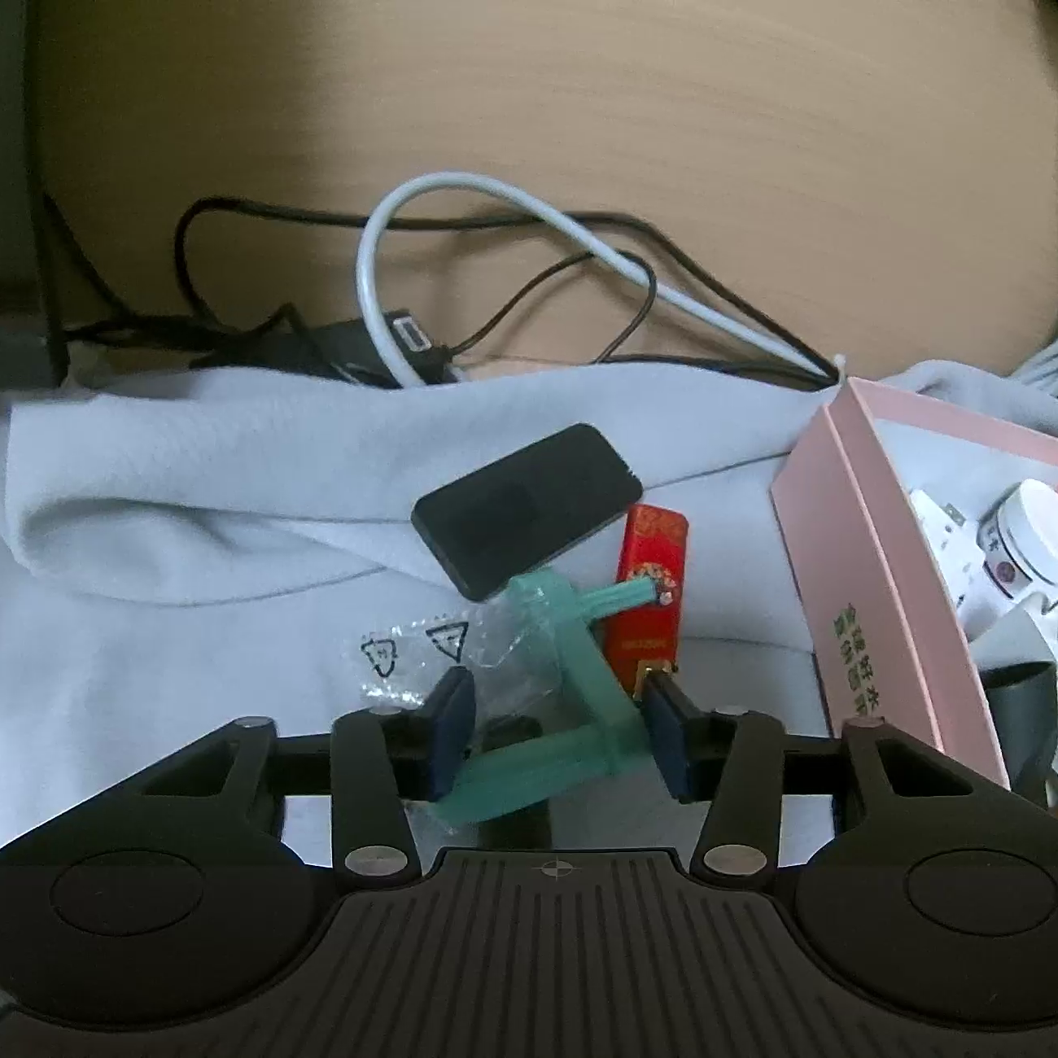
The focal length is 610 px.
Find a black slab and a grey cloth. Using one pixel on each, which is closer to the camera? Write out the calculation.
Black slab: at (525, 509), depth ≈ 20.8 cm
Grey cloth: at (146, 570), depth ≈ 17.2 cm
Compare the depths: 17.2 < 20.8
Closer to the camera: grey cloth
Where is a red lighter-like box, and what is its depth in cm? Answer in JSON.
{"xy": [645, 634], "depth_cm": 18.6}
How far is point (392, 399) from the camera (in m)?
0.191
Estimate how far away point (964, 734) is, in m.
0.123
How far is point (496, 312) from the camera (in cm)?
28.0
